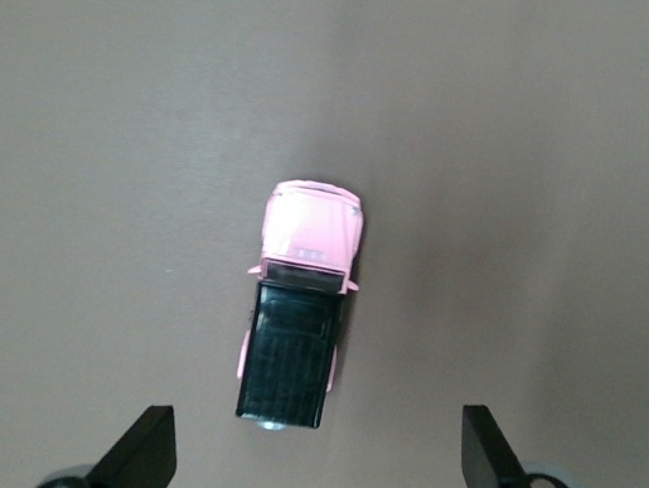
the surface at (190, 429) distance from lens:
29.7 centimetres
distance camera to the surface at (478, 362):
29.4 centimetres
distance between the surface at (581, 51) and the surface at (190, 429):
32.0 centimetres
the surface at (182, 293) / the surface at (603, 357) distance:
25.9 centimetres
camera-to-surface at (581, 51) distance:
27.2 centimetres
